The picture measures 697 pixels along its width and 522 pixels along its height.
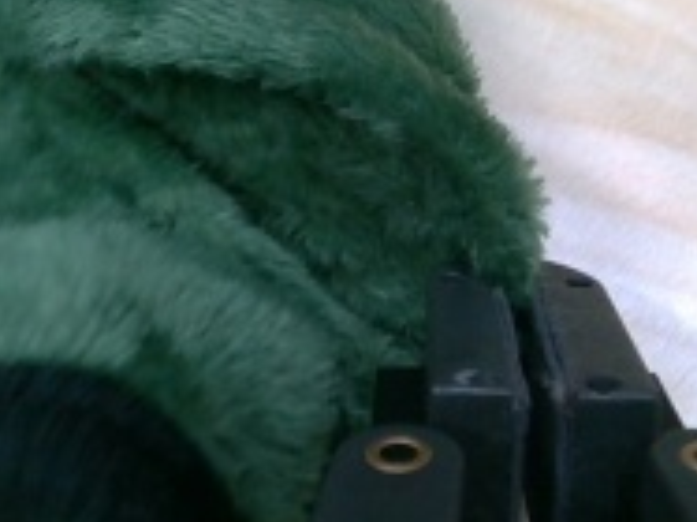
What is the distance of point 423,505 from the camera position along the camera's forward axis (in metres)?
0.062

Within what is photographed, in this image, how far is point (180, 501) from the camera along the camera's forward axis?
80 mm

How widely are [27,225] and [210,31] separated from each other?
0.099 ft

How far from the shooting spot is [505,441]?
0.236 ft

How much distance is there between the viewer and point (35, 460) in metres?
0.076

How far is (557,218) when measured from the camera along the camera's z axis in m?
0.120

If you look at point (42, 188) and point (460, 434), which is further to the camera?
point (42, 188)

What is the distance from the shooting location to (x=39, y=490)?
76 millimetres

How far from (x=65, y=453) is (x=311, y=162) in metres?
0.040

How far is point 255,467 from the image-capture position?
0.281ft

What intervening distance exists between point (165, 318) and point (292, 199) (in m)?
0.020

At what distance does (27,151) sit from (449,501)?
2.67 inches

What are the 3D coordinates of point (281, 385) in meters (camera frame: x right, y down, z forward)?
(-0.007, 0.013, 0.088)

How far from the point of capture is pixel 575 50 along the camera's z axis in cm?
13.1

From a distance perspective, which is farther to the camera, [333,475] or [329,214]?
[329,214]

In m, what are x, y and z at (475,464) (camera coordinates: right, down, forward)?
(0.012, 0.018, 0.073)

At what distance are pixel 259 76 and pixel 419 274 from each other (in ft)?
0.095

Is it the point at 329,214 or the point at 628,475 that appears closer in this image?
the point at 628,475

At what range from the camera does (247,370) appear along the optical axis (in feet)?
0.287

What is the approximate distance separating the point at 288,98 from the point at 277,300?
0.076 feet

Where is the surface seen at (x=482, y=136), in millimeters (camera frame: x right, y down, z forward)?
(15, -14, 90)
